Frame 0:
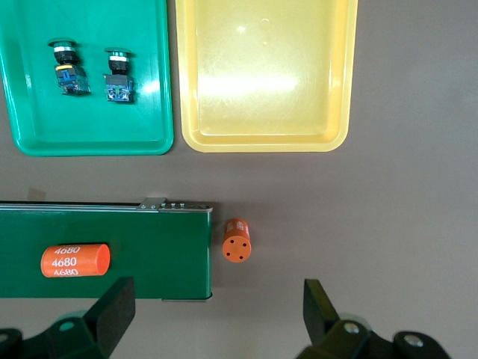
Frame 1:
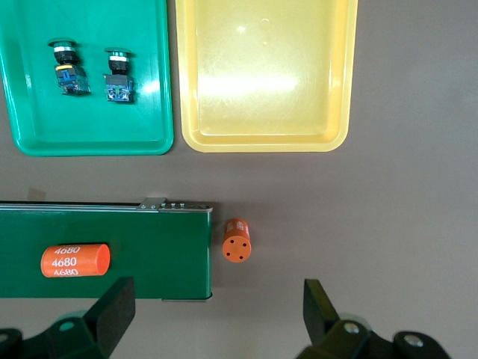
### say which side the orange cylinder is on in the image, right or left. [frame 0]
left

